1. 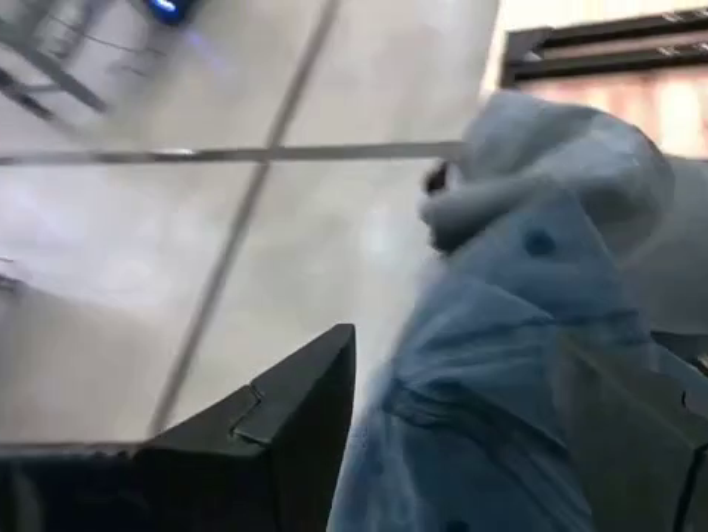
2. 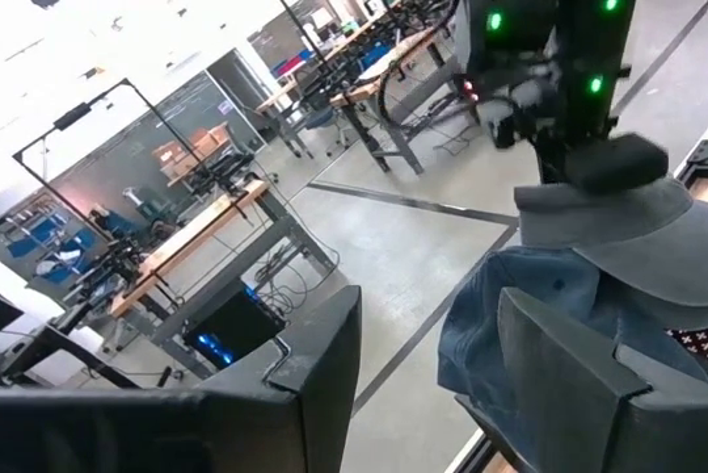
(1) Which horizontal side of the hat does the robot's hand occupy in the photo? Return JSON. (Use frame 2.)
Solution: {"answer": "left"}
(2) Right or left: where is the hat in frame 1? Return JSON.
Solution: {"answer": "right"}
